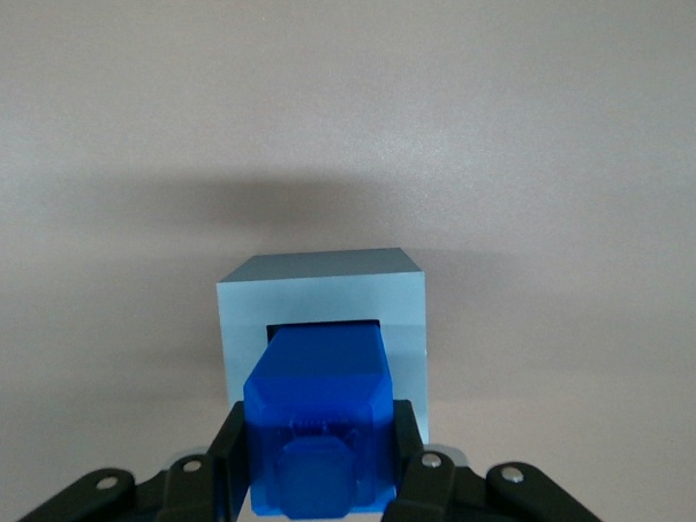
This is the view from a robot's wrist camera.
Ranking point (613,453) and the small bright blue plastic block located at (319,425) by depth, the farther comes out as point (613,453).
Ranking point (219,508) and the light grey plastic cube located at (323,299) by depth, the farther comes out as the light grey plastic cube located at (323,299).
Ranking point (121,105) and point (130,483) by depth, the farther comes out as point (121,105).
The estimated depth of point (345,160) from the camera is 0.257 meters.
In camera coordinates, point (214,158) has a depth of 0.257 meters.
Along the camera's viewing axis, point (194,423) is 0.281 meters out.
